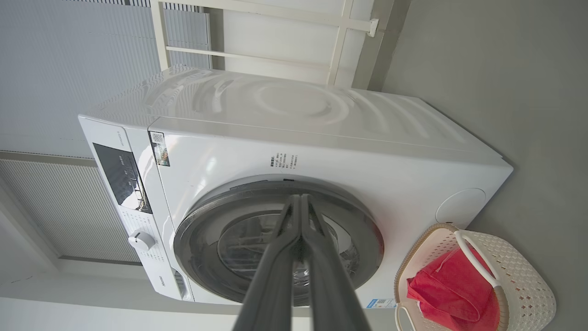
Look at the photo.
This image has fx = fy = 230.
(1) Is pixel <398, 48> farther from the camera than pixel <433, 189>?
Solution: Yes
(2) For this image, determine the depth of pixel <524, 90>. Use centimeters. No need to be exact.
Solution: 44 centimeters
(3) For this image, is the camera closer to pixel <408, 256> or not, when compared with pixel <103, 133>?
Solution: No
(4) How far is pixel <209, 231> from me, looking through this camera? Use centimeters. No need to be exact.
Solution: 51 centimeters
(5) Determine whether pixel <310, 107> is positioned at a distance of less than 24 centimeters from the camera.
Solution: No
